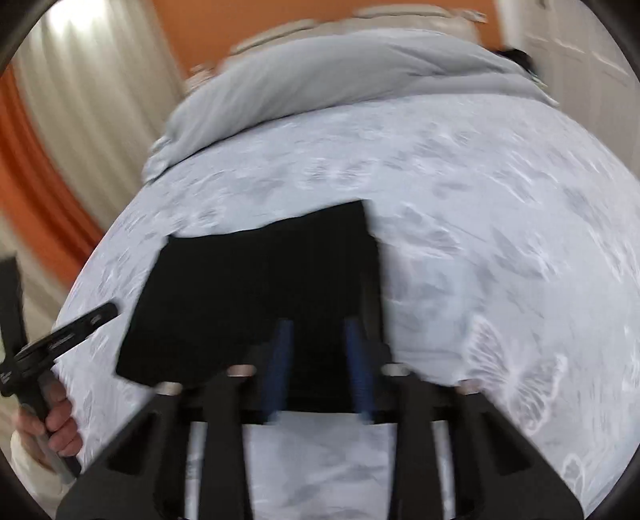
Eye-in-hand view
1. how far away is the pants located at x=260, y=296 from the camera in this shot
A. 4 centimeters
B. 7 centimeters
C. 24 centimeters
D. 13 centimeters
C
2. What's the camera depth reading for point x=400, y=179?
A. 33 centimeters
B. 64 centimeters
A
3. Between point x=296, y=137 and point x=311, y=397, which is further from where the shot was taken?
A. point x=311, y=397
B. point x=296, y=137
B
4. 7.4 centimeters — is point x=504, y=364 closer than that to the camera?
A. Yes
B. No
B
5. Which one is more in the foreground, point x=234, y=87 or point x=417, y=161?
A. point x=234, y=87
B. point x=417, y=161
B
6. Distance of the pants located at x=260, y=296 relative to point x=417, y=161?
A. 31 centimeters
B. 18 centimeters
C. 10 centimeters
A
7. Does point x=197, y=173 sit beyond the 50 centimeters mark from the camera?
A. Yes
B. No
A
